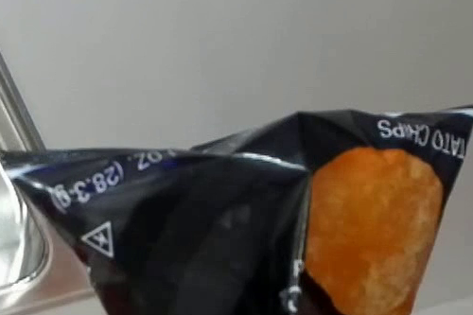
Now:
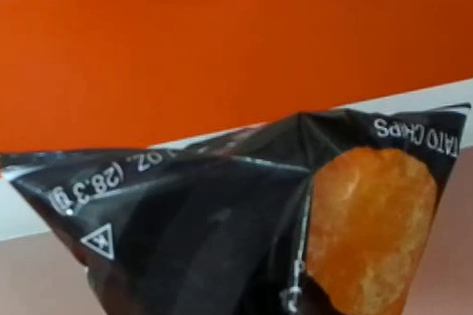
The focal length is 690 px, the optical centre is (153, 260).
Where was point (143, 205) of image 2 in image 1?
moved
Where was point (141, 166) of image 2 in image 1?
moved
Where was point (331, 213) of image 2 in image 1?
moved
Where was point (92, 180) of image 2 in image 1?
moved
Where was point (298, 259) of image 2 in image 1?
moved
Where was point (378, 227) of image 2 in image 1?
moved
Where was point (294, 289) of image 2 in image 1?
moved
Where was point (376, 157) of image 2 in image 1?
moved
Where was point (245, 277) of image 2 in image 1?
moved
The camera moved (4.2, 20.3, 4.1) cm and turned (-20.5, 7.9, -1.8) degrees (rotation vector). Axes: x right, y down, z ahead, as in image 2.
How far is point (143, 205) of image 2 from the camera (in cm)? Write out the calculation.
Same point in image 1: it moved, so can't triangulate
Depth ≈ 15.1 cm
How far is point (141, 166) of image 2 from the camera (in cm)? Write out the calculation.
Same point in image 1: it moved, so can't triangulate
Depth ≈ 15.1 cm
